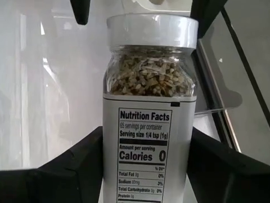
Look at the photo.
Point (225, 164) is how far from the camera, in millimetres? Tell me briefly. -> The range from the camera to point (225, 164) is 64 millimetres.
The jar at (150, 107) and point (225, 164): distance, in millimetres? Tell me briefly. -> The estimated distance from point (225, 164) to the jar at (150, 107) is 35 millimetres.
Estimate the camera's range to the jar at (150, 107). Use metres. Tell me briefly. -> The jar at (150, 107) lies at roughly 0.078 metres from the camera.
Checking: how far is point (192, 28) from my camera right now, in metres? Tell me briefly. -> In camera coordinates, point (192, 28) has a depth of 0.079 metres.
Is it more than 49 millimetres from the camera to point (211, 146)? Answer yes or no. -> Yes
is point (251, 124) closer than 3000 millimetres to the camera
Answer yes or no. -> Yes
